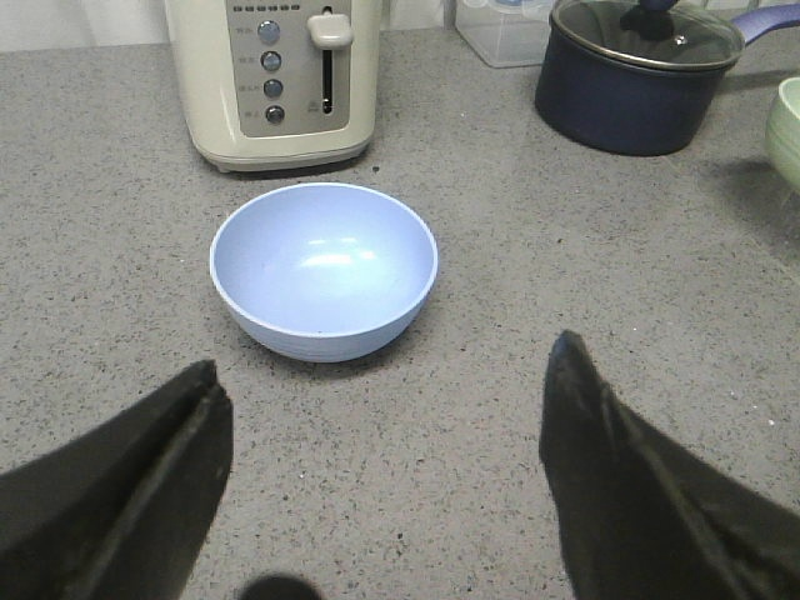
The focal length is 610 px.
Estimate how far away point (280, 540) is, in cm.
29.2
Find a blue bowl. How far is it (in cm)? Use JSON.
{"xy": [323, 268], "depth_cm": 40.8}
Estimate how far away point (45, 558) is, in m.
0.062
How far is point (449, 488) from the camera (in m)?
0.317
